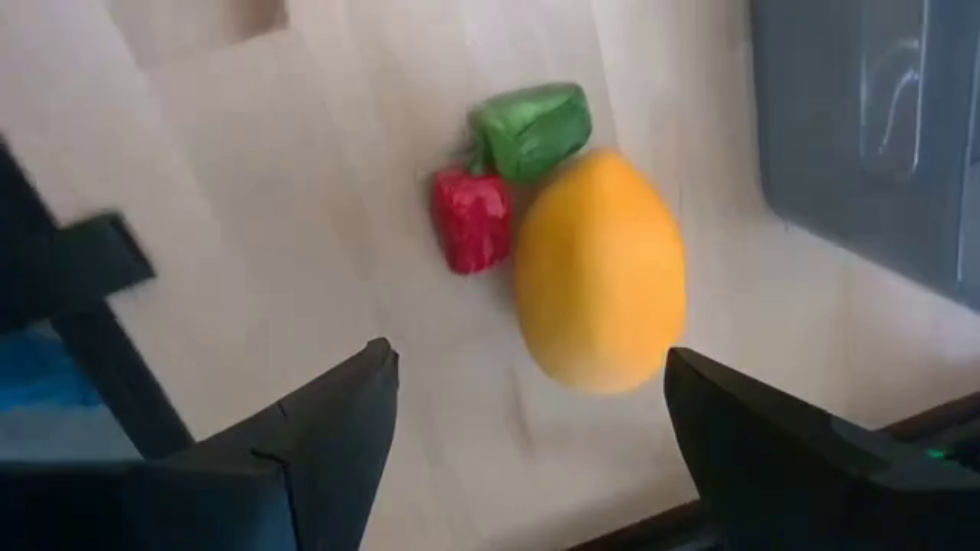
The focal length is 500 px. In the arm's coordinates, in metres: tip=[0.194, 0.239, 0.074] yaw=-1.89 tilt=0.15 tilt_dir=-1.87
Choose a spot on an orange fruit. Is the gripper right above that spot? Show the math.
Orange fruit: at (602, 274)
Spot straight below the gripper: (513, 300)
Gap right in the image ≈ 0.022 m
Gap up in the image ≈ 0.011 m
Image right, in the arm's axes = (cos(yaw), sin(yaw)) = (cos(-1.89), sin(-1.89)) = (-0.314, -0.949)
Image up, in the arm's axes = (-sin(yaw), cos(yaw)) = (0.949, -0.314)
Move = gap right × image right + gap up × image up = 0.022 × (-0.314, -0.949) + 0.011 × (0.949, -0.314) = (0.004, -0.024) m
Goal = tip + move = (0.194, 0.239) + (0.004, -0.024) = (0.198, 0.215) m
Distance to move = √(0.004² + (-0.024)²) = 0.024 m
Lined up (within 0.02 m)? 0.024 ≥ 0.02, so no
